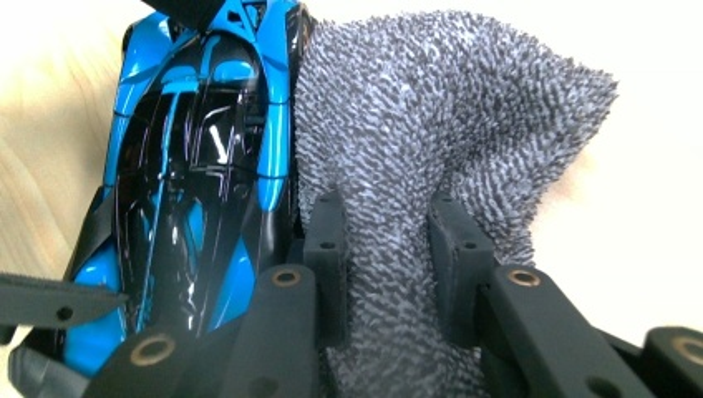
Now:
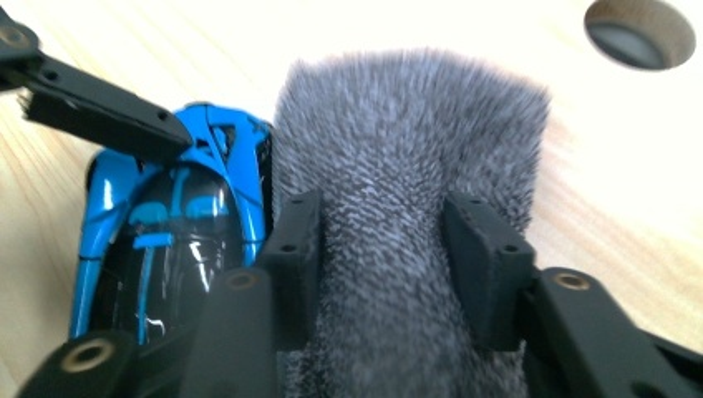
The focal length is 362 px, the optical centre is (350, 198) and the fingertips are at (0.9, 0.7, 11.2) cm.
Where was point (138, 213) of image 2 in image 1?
[168, 74]
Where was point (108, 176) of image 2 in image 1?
[143, 42]
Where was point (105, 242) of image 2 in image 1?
[135, 102]
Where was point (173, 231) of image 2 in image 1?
[199, 82]
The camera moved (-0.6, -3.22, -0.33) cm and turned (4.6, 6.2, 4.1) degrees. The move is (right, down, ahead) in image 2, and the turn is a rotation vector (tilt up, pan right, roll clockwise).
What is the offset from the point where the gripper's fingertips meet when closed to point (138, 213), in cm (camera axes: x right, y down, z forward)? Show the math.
In image 1: (168, 74)
Lens distortion: small
Corrected for the turn = (168, 74) rotated by (-4.6, -6.2, -4.1) degrees = (113, 114)
Shift in y = 114 − 213 = -99 px
Pixels from centre = 114 − 198 = -84 px
Depth = (focal length × move down − pixels from centre × move ahead) ÷ shift = (362 × (-3.22) − (-84) × (-0.33)) ÷ (-99) = (-1165.64 − 27.72) ÷ (-99) = -1193.36 ÷ (-99) = 12.1 cm
Right of the camera = (x − centre x) × depth ÷ focal length = (138 − 350) × 12.1 ÷ 362 = -7.1 cm
Down from the camera = (y − centre y) × depth ÷ focal length = (213 − 198) × 12.1 ÷ 362 = 0.5 cm
From the fingertips = (right, down, depth) − fingertips = (-7.1, 0.5, 12.1) − (0.9, 0.7, 11.2) = (-8.0, -0.2, 0.9) cm
Between the fingers? no
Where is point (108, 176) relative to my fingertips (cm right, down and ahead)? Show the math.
In image 1: (143, 42)
Lens distortion: small
Corrected for the turn = (143, 42) rotated by (-4.6, -6.2, -4.1) degrees = (84, 83)
Shift in y = 83 − 176 = -93 px
Pixels from centre = 83 − 198 = -115 px
Depth = (focal length × move down − pixels from centre × move ahead) ÷ shift = (362 × (-3.22) − (-115) × (-0.33)) ÷ (-93) = (-1165.64 − 37.95) ÷ (-93) = -1203.59 ÷ (-93) = 12.9 cm
Right of the camera = (x − centre x) × depth ÷ focal length = (108 − 350) × 12.9 ÷ 362 = -8.6 cm
Down from the camera = (y − centre y) × depth ÷ focal length = (176 − 198) × 12.9 ÷ 362 = -0.8 cm
From the fingertips = (right, down, depth) − fingertips = (-8.6, -0.8, 12.9) − (0.9, 0.7, 11.2) = (-9.5, -1.5, 1.7) cm
Between the fingers? no
